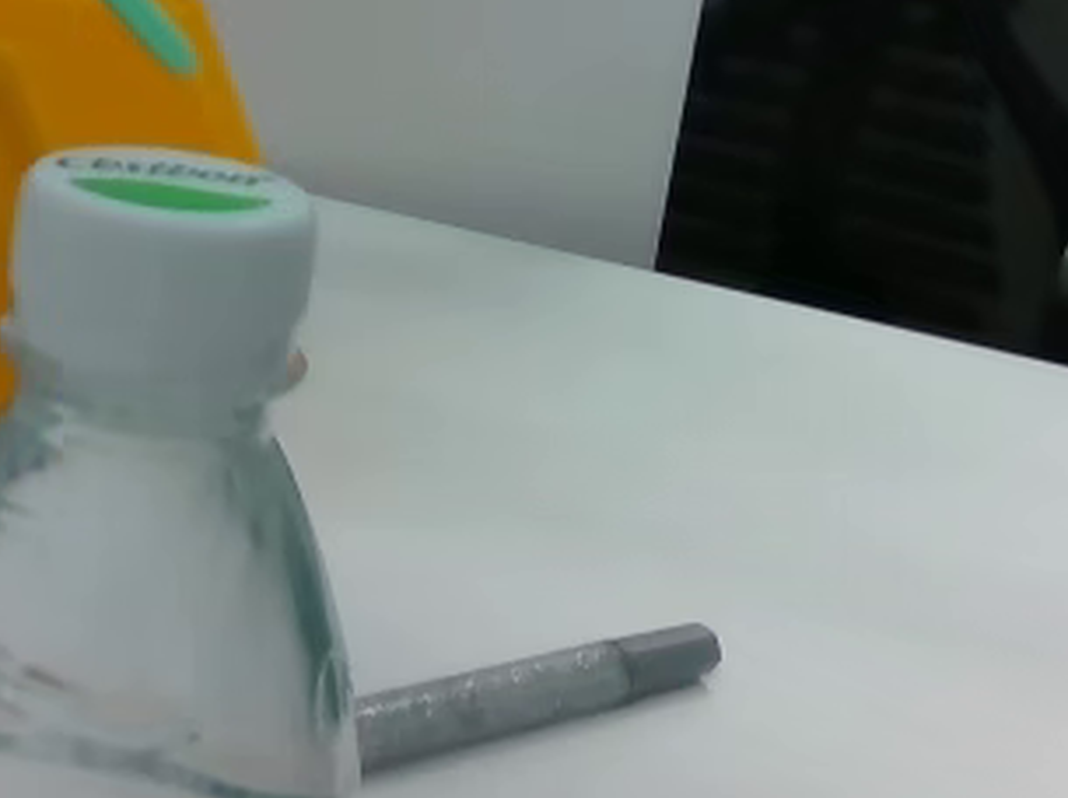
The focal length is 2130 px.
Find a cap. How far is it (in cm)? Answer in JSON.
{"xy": [159, 257], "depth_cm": 20.8}
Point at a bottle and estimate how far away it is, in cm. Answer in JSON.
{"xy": [96, 740], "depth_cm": 20.3}
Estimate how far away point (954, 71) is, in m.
1.74
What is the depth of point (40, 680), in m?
0.20
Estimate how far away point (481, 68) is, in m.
0.94
